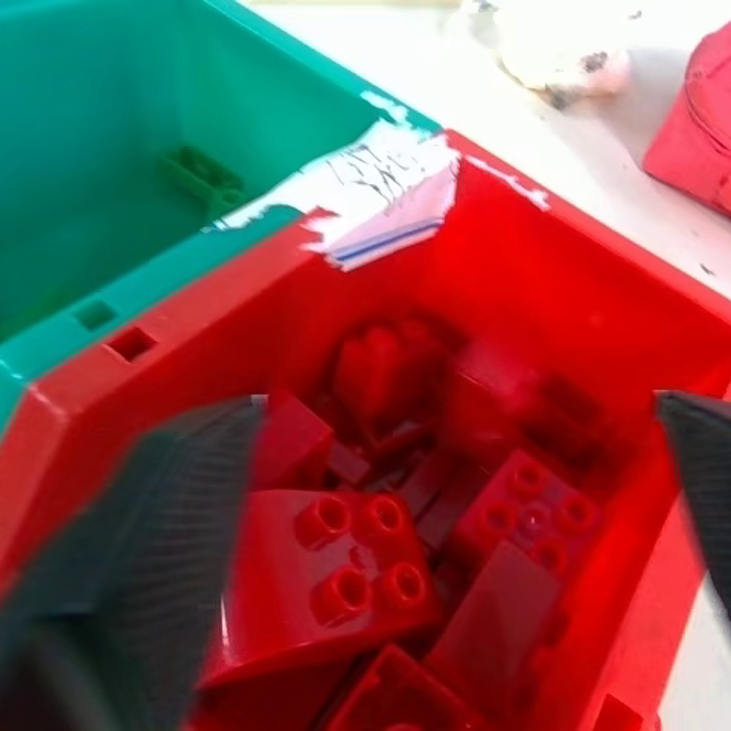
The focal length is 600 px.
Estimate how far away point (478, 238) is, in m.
0.188
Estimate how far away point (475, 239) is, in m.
0.189
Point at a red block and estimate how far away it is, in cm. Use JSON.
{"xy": [331, 579], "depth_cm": 12.1}
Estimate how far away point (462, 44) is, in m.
0.398
